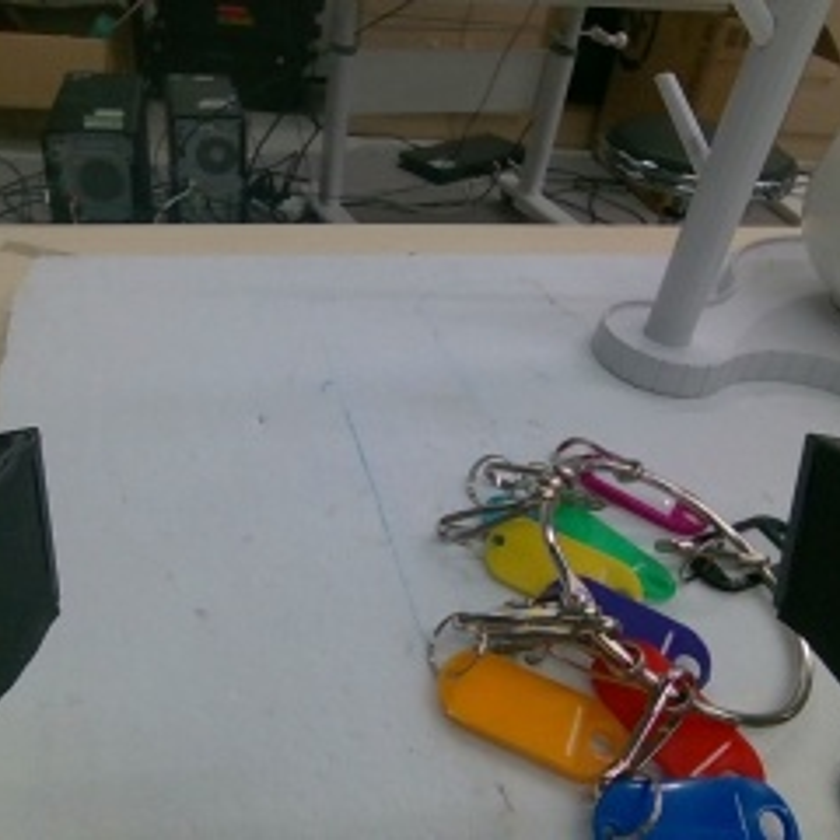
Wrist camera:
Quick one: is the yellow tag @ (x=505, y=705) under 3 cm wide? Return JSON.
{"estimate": true}
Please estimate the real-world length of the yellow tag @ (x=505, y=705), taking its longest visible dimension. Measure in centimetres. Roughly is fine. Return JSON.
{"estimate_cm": 5}
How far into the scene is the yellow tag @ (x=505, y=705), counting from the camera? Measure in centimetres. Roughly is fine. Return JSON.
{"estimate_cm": 19}
